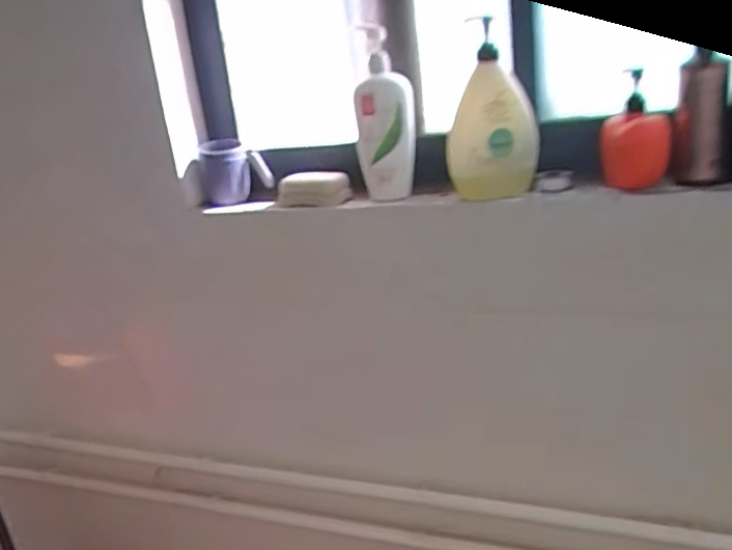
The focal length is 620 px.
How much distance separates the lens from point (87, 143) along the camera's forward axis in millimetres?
1227

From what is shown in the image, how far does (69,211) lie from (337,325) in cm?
62.8

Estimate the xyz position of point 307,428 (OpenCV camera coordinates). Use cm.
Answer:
(-12.6, 32.9, 132.4)

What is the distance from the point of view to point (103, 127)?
1191 mm

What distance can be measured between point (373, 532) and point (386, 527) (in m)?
0.03

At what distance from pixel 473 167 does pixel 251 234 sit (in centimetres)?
40.3

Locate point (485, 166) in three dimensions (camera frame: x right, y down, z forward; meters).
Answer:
(0.187, -0.169, 0.961)

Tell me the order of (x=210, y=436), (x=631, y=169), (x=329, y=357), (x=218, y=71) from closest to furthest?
(x=631, y=169) < (x=218, y=71) < (x=329, y=357) < (x=210, y=436)

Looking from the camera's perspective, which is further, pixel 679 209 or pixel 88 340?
pixel 88 340

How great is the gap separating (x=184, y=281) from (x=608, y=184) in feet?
2.67

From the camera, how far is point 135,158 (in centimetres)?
115.5

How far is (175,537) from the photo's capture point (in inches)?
54.15

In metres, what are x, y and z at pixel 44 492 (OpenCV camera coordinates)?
(-0.756, 0.510, 1.447)

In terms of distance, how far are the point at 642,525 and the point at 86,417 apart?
1.24 meters

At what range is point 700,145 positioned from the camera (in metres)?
0.82

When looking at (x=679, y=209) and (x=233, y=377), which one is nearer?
(x=679, y=209)

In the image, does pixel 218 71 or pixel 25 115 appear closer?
pixel 218 71

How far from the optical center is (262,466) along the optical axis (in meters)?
1.22

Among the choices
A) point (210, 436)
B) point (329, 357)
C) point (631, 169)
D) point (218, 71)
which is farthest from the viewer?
point (210, 436)

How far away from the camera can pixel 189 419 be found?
1460 millimetres

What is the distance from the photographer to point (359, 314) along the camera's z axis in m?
1.14

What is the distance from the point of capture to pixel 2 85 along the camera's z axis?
1.28 meters

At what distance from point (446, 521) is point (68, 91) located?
1089 millimetres
